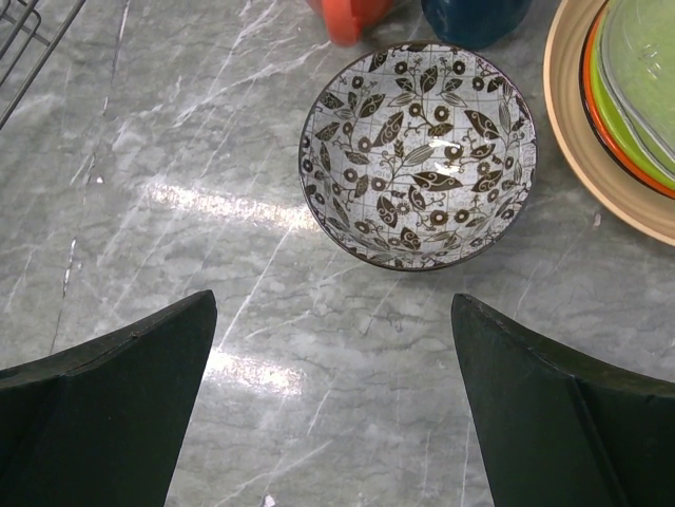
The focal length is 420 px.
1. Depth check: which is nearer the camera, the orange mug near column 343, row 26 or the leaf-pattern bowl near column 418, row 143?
The orange mug is in front.
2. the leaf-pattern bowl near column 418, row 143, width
Best guess: 0.116 m.
